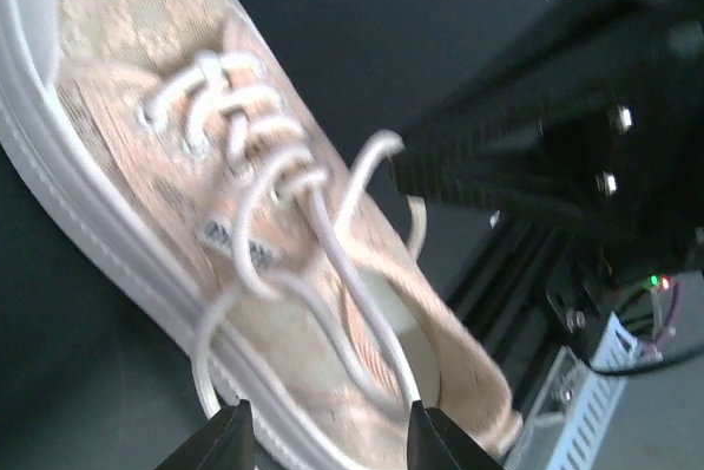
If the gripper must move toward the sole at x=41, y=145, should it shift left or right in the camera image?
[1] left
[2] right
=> 1
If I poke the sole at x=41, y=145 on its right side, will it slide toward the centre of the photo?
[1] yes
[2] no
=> 2
